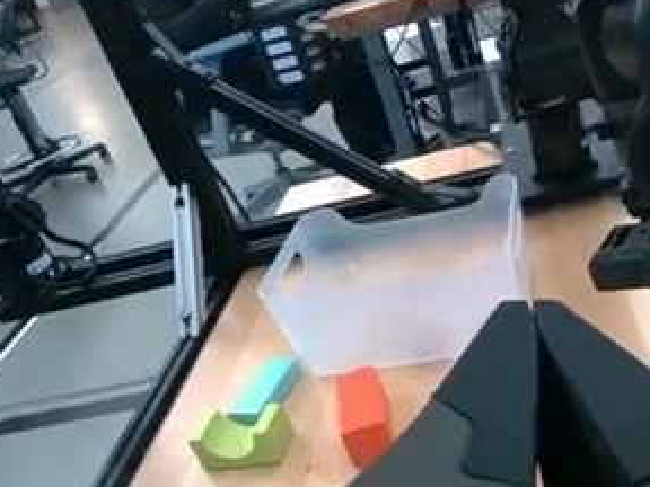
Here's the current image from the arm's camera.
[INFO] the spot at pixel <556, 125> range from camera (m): 0.66
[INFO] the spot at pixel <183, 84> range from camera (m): 0.70
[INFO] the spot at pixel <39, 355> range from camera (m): 2.67
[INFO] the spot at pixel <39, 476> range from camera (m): 2.06
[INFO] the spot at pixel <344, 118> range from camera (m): 2.20
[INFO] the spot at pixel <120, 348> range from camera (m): 2.51
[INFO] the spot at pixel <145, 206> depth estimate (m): 3.44
